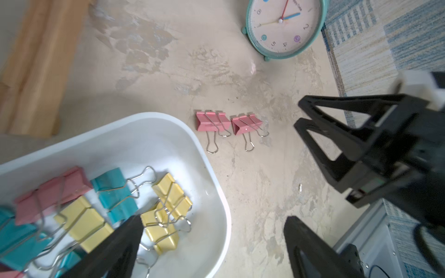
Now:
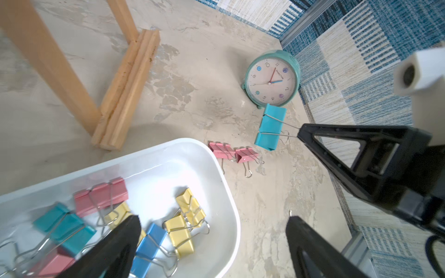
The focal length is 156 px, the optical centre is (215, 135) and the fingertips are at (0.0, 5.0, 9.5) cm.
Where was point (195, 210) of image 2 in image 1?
[176, 200]
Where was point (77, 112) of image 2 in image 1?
out of view
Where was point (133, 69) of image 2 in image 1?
[53, 8]
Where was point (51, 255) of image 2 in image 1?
out of view
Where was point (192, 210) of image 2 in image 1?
[172, 201]
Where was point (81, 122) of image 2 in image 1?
out of view
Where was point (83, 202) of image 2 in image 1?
[27, 205]
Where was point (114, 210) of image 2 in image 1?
[61, 212]
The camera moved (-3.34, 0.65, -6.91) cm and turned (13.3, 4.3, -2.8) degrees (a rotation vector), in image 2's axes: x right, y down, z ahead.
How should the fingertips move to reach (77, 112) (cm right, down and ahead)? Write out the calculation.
In image 1: out of view, so can't triangulate
Depth ≈ 15.1 cm
Right of the camera = (x − centre x) × depth ÷ focal length = (77 − 215) × 15.1 ÷ 156 = -13.4 cm
Down from the camera = (y − centre y) × depth ÷ focal length = (112 − 135) × 15.1 ÷ 156 = -2.2 cm
Offset = (right, down, depth) − fingertips = (-13.4, -2.2, 15.1) − (0.0, 5.0, 9.5) = (-13.4, -7.2, 5.6) cm
Between the fingers? no
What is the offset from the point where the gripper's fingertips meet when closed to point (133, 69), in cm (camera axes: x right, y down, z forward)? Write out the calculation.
In image 1: (53, 8)
Lens distortion: small
Corrected for the turn = (53, 8) rotated by (-13.3, -4.3, 2.8) degrees = (60, 46)
Parallax in x = 60 − 133 = -73 px
Pixels from centre = 60 − 215 = -155 px
Depth = (focal length × move right − pixels from centre × move ahead) ÷ parallax = (156 × (-3.34) − (-155) × (-6.91)) ÷ (-73) = (-521.04 − 1071.05) ÷ (-73) = -1592.09 ÷ (-73) = 21.8 cm
Right of the camera ≈ -11.4 cm
Down from the camera ≈ -8.6 cm
Offset = (right, down, depth) − fingertips = (-11.4, -8.6, 21.8) − (0.0, 5.0, 9.5) = (-11.4, -13.6, 12.3) cm
Between the fingers? no
